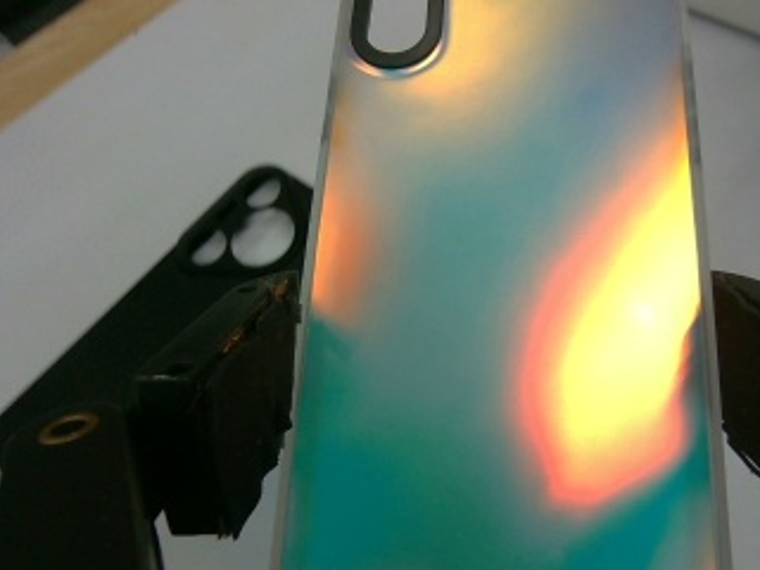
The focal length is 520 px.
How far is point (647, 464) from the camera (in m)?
0.081
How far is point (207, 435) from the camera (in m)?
0.068
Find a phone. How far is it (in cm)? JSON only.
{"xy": [509, 438], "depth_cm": 8.4}
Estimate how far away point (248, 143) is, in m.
0.263
